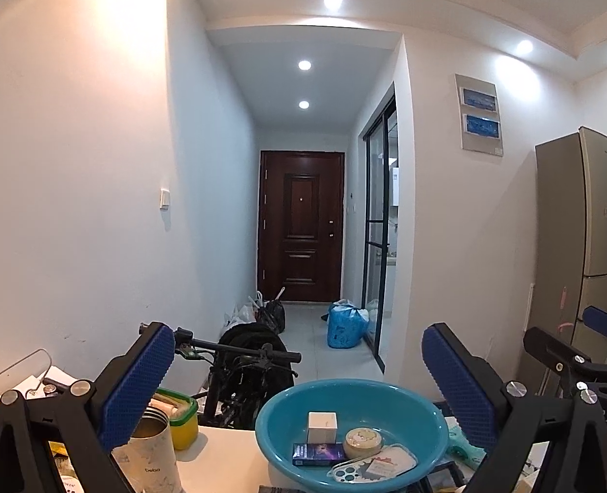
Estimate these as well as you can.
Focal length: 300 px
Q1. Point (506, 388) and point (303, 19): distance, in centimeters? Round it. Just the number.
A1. 194

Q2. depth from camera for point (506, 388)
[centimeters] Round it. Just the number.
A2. 7

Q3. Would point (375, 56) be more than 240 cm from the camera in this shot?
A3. No.

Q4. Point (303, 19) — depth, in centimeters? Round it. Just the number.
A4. 141

